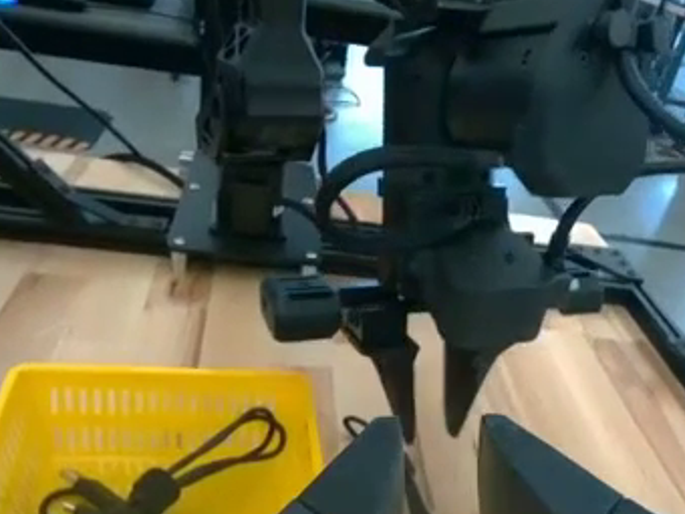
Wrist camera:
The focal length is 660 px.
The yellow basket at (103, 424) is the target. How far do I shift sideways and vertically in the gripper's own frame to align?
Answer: 162mm left / 116mm down
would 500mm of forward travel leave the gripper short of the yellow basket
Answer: no
